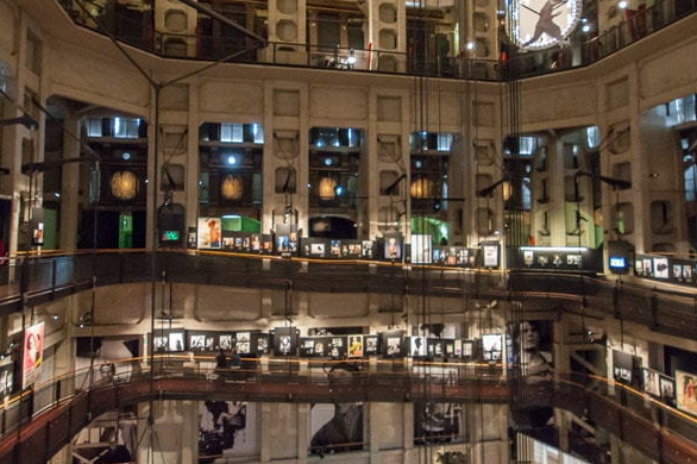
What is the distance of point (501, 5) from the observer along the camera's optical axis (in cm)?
1902

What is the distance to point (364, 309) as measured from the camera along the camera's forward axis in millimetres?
17396

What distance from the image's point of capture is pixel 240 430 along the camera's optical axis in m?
16.7

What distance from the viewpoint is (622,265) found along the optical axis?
15.2m

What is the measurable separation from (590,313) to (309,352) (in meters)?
7.98

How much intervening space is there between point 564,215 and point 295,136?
999cm

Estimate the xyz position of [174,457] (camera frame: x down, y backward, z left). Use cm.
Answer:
(660, -1574, 513)

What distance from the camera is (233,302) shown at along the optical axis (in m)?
16.4

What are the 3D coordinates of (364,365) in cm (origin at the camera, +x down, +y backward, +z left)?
(380, -1536, -44)

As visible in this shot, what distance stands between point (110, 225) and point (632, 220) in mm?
17000

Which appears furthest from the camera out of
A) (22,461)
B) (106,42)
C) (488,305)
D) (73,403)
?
(488,305)

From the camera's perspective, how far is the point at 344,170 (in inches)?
786

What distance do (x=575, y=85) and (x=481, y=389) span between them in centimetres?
1043

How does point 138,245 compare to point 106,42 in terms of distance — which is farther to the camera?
point 138,245

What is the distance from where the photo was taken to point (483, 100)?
18910 mm

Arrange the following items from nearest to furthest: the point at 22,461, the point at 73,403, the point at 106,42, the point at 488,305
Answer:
1. the point at 22,461
2. the point at 73,403
3. the point at 106,42
4. the point at 488,305

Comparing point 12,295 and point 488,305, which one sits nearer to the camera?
point 12,295

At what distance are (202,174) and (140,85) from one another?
398 cm

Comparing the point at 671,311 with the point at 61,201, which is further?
the point at 61,201

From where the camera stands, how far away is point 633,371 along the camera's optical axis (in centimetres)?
1367

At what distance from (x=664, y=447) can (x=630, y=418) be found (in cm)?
106

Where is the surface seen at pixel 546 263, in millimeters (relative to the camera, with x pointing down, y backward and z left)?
(1024, -17945, -6556)

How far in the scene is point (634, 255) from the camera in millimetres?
14941
